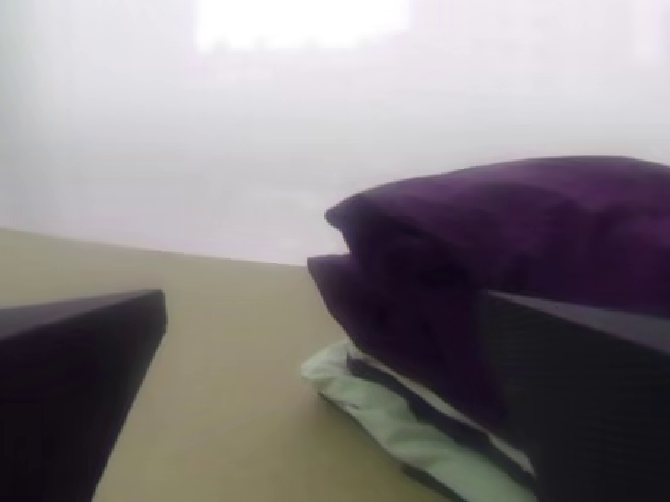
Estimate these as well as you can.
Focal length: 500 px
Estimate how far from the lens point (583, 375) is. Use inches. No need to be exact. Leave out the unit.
3

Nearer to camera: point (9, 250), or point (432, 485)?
point (432, 485)

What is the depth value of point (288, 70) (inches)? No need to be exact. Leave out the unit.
26

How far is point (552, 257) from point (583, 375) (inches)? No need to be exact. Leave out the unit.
7

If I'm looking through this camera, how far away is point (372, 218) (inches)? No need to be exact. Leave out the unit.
11

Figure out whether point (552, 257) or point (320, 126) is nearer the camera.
point (552, 257)

